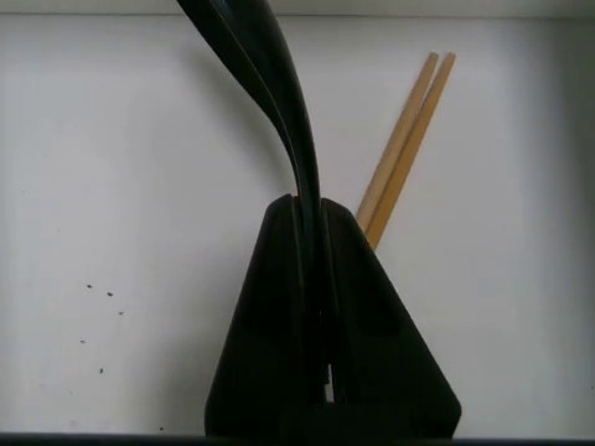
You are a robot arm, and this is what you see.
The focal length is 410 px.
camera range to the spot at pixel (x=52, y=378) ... 0.133 metres.
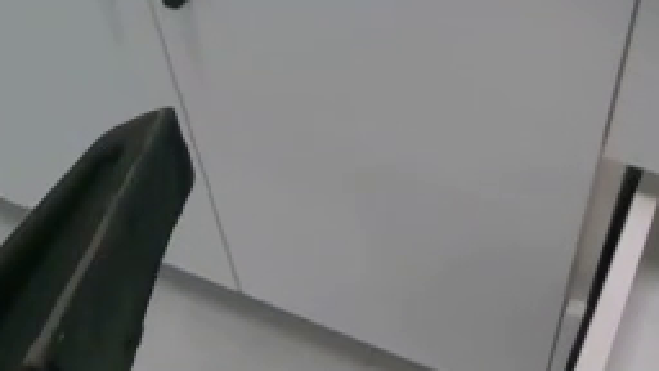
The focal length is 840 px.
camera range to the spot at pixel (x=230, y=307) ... 1.094 metres.
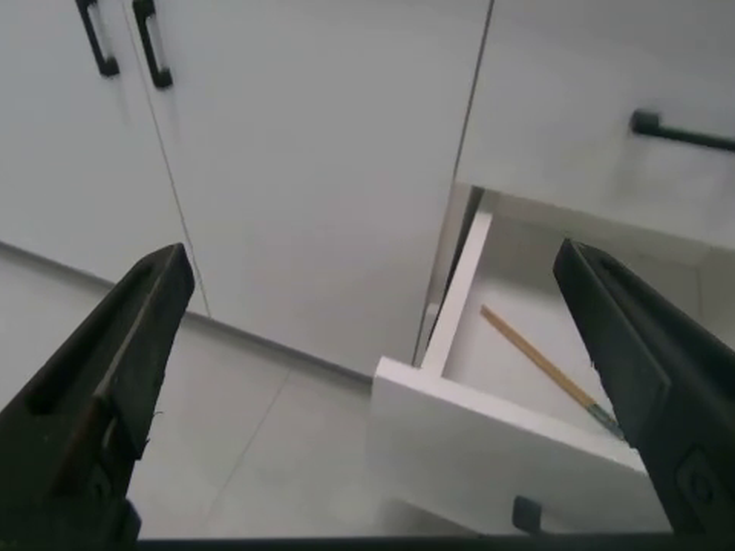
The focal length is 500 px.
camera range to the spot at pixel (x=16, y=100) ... 0.647 metres.
